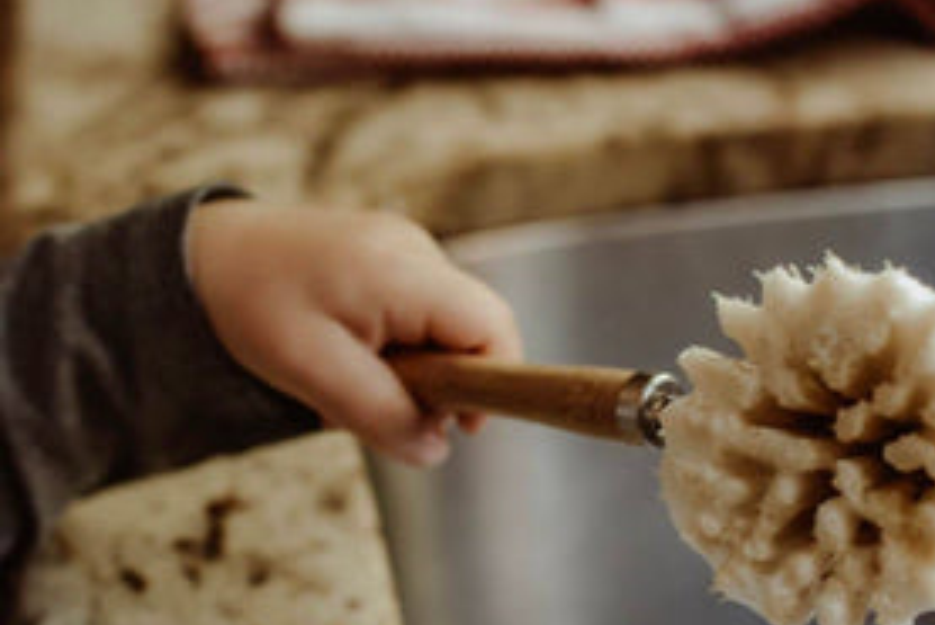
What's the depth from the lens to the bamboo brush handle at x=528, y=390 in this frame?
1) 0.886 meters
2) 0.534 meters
2) 0.534 meters
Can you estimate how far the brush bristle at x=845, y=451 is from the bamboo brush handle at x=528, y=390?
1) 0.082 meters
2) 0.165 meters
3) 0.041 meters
1) 0.082 meters
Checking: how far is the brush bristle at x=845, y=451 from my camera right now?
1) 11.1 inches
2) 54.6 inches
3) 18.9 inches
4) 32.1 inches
3) 18.9 inches
